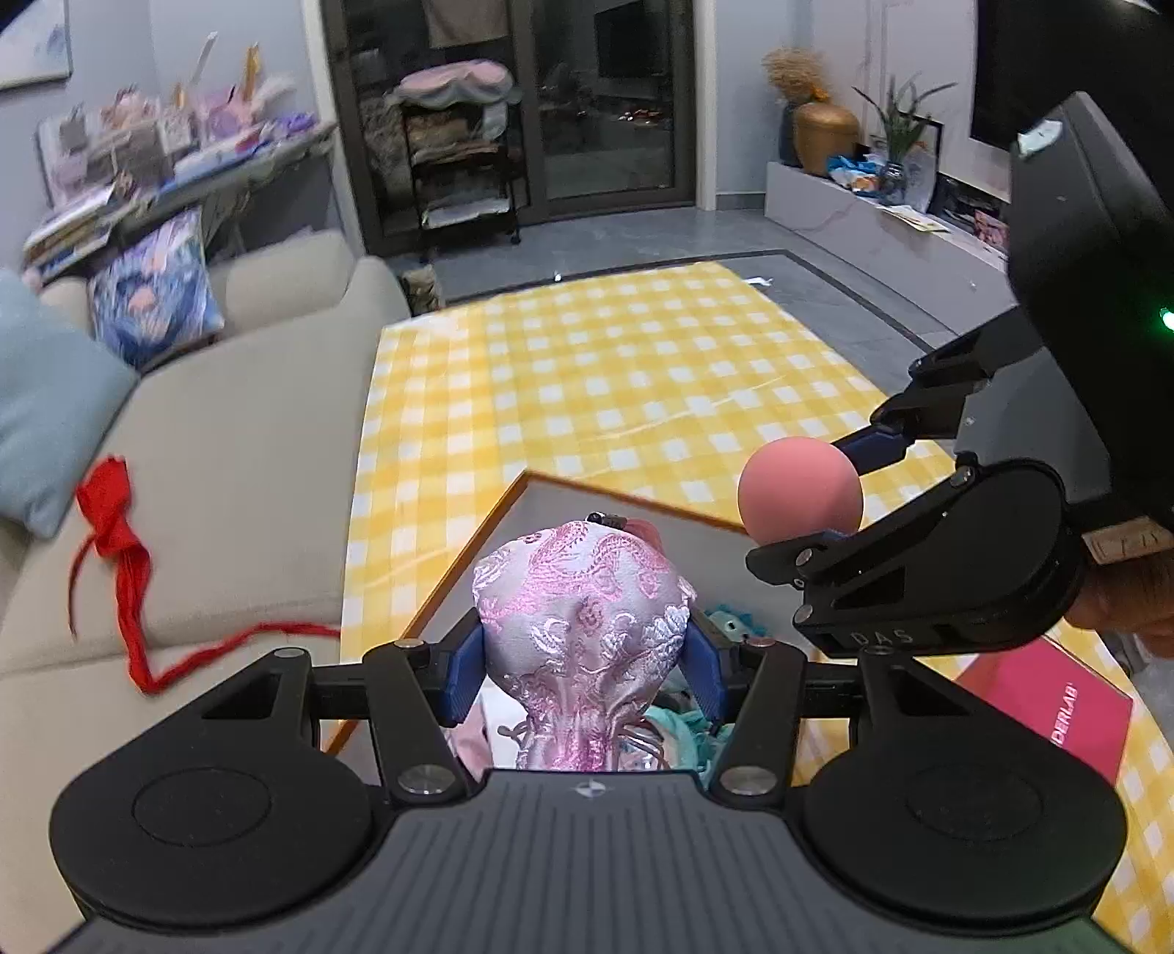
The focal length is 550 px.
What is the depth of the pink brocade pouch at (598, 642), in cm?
12.8
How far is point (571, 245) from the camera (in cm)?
207.1
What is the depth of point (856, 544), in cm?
14.1
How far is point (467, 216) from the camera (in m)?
2.00
